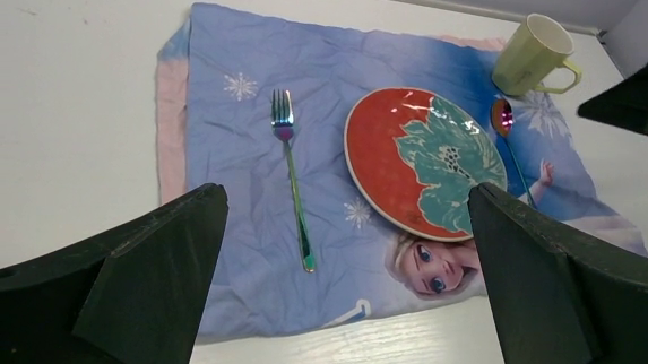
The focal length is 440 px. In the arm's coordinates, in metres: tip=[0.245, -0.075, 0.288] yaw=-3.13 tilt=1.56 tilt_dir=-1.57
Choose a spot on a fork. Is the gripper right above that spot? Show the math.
Fork: at (283, 115)
Spot straight below the gripper: (243, 360)
Gap right in the picture: about 0.004 m
Gap up in the picture: about 0.255 m
Picture right, in the arm's axes = (cos(yaw), sin(yaw)) = (cos(-3.13), sin(-3.13)) = (-1.000, -0.012)
Picture up, in the arm's axes = (-sin(yaw), cos(yaw)) = (0.012, -1.000)
Move = gap right * picture right + gap up * picture up = 0.004 * (-1.000, -0.012) + 0.255 * (0.012, -1.000) = (-0.001, -0.255) m
Target = tip + move = (0.245, -0.075) + (-0.001, -0.255) = (0.244, -0.330) m
Distance to move = sqrt((-0.001)^2 + (-0.255)^2) = 0.255 m
Lined up (within 0.02 m)? 0.255 >= 0.02, so no
